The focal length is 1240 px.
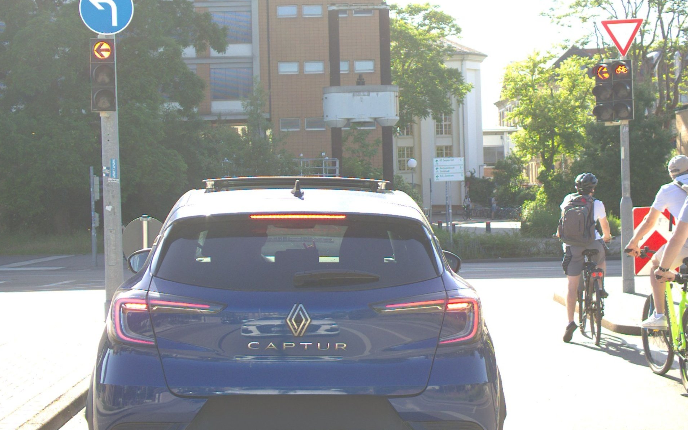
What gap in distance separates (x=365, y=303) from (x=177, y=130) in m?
58.6

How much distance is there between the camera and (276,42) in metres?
79.4

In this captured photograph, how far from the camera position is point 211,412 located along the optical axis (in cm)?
488

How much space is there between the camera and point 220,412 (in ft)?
16.0

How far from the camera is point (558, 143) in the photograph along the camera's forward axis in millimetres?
76762

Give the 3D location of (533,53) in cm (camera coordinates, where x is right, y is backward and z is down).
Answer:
(1220, -7960, -1033)

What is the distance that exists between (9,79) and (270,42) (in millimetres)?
29556

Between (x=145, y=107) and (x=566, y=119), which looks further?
(x=566, y=119)

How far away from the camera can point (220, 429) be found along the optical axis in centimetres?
489

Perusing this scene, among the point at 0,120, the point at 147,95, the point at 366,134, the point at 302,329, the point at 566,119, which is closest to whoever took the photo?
the point at 302,329

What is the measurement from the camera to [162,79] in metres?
53.8

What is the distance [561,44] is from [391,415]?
225 ft

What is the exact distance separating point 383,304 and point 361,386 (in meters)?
0.34

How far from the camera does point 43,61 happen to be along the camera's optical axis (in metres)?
56.1

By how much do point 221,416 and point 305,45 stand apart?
7546 cm

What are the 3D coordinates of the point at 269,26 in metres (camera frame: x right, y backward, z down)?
(-4.81, -79.32, -12.03)

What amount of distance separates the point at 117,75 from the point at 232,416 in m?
61.2

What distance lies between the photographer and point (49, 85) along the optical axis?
50.6 metres

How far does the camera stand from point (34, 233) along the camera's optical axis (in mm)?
55460

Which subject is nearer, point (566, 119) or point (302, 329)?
point (302, 329)

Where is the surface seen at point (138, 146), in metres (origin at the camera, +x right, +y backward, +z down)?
(-10.41, -62.53, -3.45)

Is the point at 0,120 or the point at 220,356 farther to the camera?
the point at 0,120

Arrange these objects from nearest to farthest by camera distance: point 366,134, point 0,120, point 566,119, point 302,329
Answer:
point 302,329 → point 0,120 → point 366,134 → point 566,119
